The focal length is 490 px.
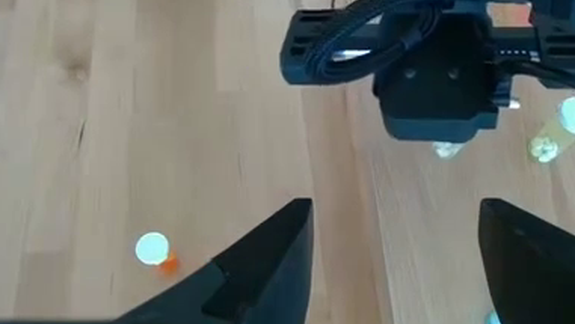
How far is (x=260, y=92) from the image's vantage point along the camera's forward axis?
1.847 feet

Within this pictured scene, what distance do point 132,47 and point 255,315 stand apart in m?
0.573

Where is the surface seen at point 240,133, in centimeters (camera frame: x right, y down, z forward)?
(-5.0, -3.2, 54.1)

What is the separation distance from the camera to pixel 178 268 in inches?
18.97

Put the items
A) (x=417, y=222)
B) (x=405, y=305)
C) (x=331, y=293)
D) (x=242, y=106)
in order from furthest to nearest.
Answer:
(x=242, y=106) > (x=331, y=293) > (x=417, y=222) > (x=405, y=305)

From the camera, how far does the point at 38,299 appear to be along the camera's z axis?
1.553ft

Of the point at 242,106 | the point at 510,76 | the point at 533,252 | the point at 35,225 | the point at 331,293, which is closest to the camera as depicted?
the point at 533,252

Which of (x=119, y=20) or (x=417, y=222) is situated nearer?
(x=417, y=222)

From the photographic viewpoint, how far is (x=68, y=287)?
0.477 metres

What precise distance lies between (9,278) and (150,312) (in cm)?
48.9

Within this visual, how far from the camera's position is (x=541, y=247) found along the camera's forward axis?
0.074 meters

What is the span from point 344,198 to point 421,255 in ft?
0.591

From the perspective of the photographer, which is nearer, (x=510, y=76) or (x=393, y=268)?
(x=510, y=76)

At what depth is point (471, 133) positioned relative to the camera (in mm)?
216

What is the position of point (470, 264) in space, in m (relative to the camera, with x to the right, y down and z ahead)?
(0.129, 0.072, 0.330)

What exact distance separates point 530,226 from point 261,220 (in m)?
0.425

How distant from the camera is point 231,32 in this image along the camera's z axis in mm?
599

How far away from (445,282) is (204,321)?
0.297 meters

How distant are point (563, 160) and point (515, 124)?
1.84 inches

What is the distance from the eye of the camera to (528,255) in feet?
0.251

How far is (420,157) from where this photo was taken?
36.4cm

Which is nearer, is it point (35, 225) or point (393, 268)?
point (393, 268)

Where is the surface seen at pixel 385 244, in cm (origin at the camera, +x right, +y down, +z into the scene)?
(7.0, 5.8, 33.8)
